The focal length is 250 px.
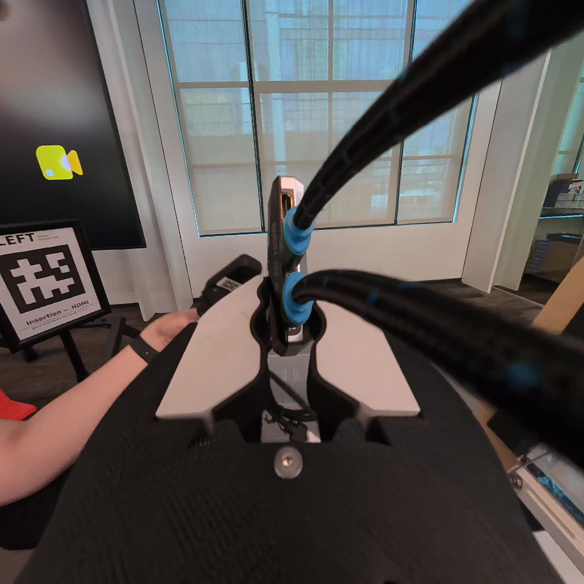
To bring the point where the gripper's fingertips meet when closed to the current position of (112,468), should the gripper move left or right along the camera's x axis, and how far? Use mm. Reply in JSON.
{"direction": "left", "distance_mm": 37}

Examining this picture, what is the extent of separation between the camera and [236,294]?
0.360 feet

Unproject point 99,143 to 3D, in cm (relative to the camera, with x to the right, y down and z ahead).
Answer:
(-84.2, -64.9, 107.3)

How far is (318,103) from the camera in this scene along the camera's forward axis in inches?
95.30

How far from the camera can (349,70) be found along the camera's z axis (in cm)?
235.5

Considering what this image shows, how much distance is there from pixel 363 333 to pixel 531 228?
3628 mm

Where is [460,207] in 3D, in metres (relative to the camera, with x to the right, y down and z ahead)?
(1.949, -0.979, 2.831)

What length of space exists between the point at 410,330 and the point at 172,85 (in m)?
3.072

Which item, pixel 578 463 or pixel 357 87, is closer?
pixel 578 463

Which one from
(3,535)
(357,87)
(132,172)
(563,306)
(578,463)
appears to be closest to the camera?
(578,463)

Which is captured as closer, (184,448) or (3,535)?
(184,448)

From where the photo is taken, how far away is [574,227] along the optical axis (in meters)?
2.670

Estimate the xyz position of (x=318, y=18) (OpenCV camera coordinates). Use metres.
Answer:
(0.236, -2.452, 2.198)

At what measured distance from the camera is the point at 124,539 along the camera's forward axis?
0.041 meters

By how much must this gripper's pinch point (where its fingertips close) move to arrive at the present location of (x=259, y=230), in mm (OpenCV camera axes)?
(-366, -684, 2605)

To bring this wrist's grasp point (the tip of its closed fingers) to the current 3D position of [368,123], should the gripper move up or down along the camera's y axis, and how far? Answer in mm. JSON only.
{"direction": "up", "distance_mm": 22}

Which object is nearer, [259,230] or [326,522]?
[326,522]

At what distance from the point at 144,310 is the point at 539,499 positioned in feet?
9.262

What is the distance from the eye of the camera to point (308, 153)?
8.401 ft

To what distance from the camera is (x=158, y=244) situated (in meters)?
2.437

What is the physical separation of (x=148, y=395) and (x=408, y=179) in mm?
3265

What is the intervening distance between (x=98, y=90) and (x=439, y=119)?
9.798ft

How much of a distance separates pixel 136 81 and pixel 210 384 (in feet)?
9.252

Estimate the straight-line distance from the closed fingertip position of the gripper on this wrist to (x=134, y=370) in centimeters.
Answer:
35.7

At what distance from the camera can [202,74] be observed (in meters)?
2.256

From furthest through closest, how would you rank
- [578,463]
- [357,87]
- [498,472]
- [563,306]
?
[357,87] > [563,306] > [498,472] > [578,463]

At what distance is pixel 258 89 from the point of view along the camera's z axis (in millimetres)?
2336
